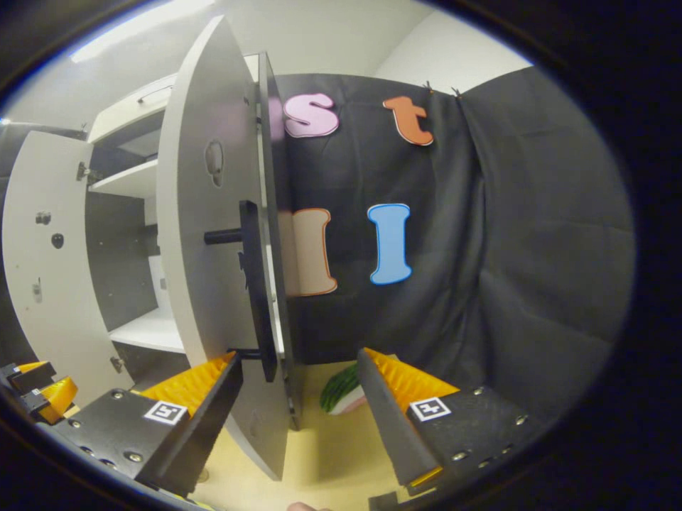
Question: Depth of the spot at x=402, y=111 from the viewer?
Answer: 67.9cm

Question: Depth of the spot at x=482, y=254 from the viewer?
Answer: 77.0cm

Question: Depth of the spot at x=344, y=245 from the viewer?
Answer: 68.9cm

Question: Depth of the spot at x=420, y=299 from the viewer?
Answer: 75.2cm

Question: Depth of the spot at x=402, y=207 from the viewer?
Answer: 70.9cm

